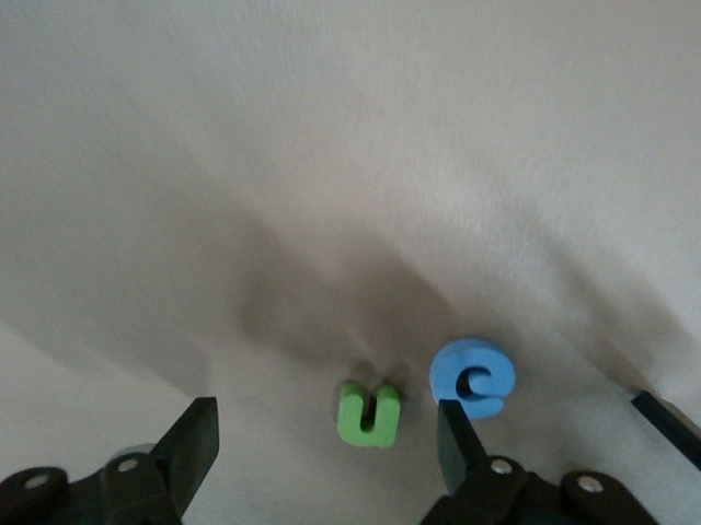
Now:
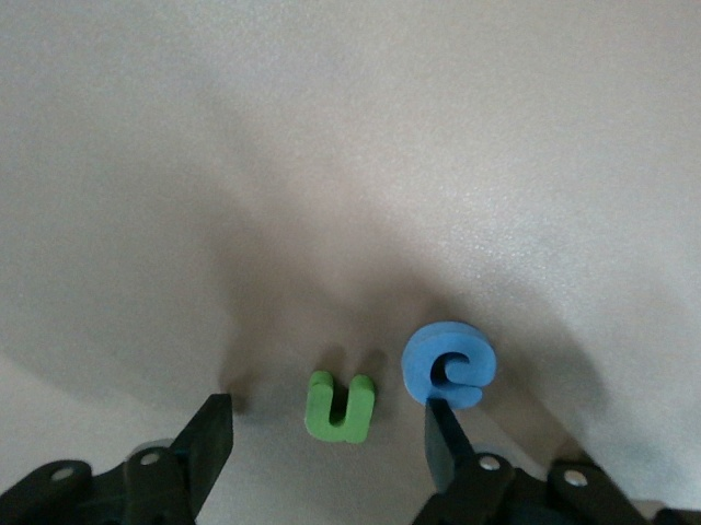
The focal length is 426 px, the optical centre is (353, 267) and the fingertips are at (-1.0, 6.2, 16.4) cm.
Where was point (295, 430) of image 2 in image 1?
[329, 436]
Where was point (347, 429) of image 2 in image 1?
[376, 435]
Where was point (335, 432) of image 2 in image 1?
[366, 438]
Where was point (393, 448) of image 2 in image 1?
[419, 453]
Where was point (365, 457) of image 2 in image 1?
[393, 461]
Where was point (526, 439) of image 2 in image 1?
[548, 449]
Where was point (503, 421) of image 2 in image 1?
[525, 432]
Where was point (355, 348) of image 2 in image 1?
[380, 359]
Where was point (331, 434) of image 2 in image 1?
[362, 440]
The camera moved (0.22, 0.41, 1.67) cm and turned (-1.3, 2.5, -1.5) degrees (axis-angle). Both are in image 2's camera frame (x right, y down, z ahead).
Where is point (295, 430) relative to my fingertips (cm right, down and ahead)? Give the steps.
In image 1: (329, 436)
Lens distortion: small
With the camera's turn undone = (329, 436) rotated by (1.3, -2.5, 1.5) degrees = (306, 425)
Parallax in x = 306 - 295 = 11 px
Pixels from centre = 306 - 353 = -47 px
Depth = (focal length * move right - pixels from centre * move ahead) / parallax = (426 * 0.22 - (-47) * 1.67) / 11 = (93.72 - (-78.49)) / 11 = 172.21 / 11 = 15.7 cm
Right of the camera = (x - centre x) * depth / focal length = (295 - 353) * 15.7 / 426 = -2.1 cm
Down from the camera = (y - centre y) * depth / focal length = (430 - 267) * 15.7 / 426 = 6.0 cm
Offset = (right, down, depth) - fingertips = (-2.1, 6.0, 15.7) - (-1.0, 6.2, 16.4) = (-1.1, -0.2, -0.7) cm
Would the fingertips close on that exact spot? yes
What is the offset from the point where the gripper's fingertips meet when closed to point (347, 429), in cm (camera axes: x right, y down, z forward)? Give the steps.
In image 1: (376, 435)
Lens distortion: small
With the camera's turn undone = (376, 435) rotated by (1.3, -2.5, 1.5) degrees = (353, 424)
Parallax in x = 353 - 347 = 6 px, too small to triangulate
Depth ~ 14.5 cm
Right of the camera = (x - centre x) * depth / focal length = (347 - 353) * 14.5 / 426 = -0.2 cm
Down from the camera = (y - centre y) * depth / focal length = (429 - 267) * 14.5 / 426 = 5.5 cm
Offset = (right, down, depth) - fingertips = (-0.2, 5.5, 14.5) - (-1.0, 6.2, 16.4) = (0.8, -0.7, -1.9) cm
Would the fingertips close on that exact spot? yes
